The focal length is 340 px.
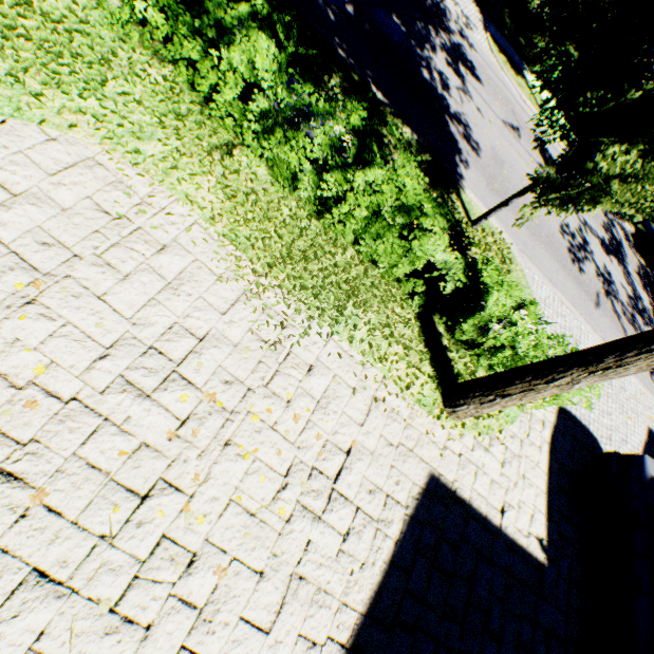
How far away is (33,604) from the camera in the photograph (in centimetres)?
281

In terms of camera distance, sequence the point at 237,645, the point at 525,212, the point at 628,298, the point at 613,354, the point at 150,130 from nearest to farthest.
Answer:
the point at 237,645
the point at 613,354
the point at 150,130
the point at 525,212
the point at 628,298

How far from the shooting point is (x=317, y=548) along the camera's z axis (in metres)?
4.11

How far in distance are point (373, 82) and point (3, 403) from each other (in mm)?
9493

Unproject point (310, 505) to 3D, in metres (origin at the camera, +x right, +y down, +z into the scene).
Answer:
(-0.21, 2.22, 4.23)

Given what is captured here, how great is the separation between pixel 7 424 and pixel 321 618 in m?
3.84

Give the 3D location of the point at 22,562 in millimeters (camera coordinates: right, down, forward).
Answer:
(-2572, 1989, 2848)

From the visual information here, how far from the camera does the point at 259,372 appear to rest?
175 inches

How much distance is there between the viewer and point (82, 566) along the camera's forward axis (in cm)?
303

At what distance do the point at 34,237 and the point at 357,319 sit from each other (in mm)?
4266

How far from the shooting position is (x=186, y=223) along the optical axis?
15.0ft

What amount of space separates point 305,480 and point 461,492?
2.84 m

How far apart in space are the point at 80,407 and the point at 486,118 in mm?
13483

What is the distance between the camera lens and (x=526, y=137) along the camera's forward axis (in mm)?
12651

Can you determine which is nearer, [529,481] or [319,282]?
[319,282]

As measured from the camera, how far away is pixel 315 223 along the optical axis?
571cm

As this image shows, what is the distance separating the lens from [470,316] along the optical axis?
6.04 metres

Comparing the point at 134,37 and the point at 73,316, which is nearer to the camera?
the point at 73,316

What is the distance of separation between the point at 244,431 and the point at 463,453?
3859 mm

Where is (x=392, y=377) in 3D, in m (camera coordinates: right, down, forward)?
(1.07, 0.83, 5.58)

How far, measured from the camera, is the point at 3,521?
287 centimetres

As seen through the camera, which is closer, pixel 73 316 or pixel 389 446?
pixel 73 316

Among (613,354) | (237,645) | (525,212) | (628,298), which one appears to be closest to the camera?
(237,645)
